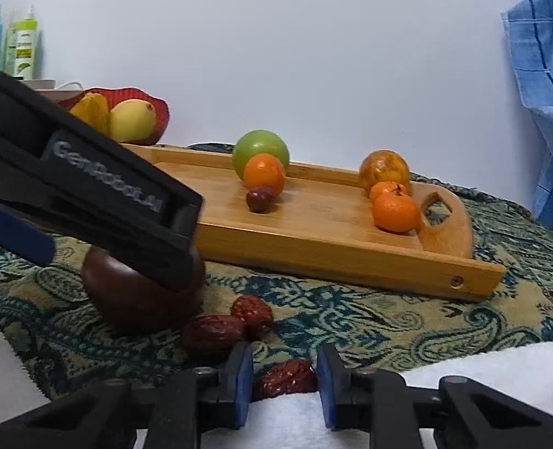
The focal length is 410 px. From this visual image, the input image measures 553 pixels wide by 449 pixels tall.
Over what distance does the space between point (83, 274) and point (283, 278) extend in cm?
12.2

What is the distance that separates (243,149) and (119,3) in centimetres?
67.6

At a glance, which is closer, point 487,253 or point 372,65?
point 487,253

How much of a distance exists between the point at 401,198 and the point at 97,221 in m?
0.265

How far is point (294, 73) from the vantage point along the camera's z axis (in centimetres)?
79.5

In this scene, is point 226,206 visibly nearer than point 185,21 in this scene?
Yes

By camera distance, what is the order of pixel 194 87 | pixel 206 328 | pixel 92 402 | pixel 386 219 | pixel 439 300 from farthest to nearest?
pixel 194 87 → pixel 386 219 → pixel 439 300 → pixel 206 328 → pixel 92 402

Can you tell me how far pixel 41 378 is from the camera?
15.7cm

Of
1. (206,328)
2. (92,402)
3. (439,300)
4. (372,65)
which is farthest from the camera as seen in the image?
(372,65)

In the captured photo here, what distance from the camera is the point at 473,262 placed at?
0.232 m

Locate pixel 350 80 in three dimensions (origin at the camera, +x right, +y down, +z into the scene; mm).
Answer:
(147, -292, 783)

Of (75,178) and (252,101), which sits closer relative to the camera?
(75,178)

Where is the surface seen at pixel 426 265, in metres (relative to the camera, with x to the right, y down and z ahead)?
(0.091, 0.024, 0.236)

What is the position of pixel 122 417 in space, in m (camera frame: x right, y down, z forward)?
(-0.033, 0.041, 0.076)

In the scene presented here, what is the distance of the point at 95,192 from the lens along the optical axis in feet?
0.315

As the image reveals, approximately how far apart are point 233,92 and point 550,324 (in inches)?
29.24

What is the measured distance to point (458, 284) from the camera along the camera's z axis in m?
0.238

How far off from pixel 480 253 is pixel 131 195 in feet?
1.026

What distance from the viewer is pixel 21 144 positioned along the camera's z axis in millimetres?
83

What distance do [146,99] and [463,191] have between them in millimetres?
594

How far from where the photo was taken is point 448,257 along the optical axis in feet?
0.772

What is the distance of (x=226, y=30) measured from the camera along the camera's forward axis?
78.9 cm

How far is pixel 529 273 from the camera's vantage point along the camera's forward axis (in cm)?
30.2
